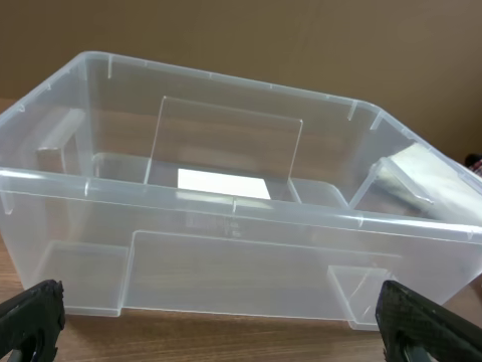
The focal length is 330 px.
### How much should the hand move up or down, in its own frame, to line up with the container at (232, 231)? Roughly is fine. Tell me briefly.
Move 5 centimeters down.

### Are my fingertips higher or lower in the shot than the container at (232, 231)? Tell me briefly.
In the shot, the fingertips appear lower than the container at (232, 231).

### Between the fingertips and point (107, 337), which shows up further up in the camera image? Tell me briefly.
The fingertips are further up in the camera image.

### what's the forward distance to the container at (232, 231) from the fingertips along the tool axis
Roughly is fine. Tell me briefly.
Estimated 10 centimeters.

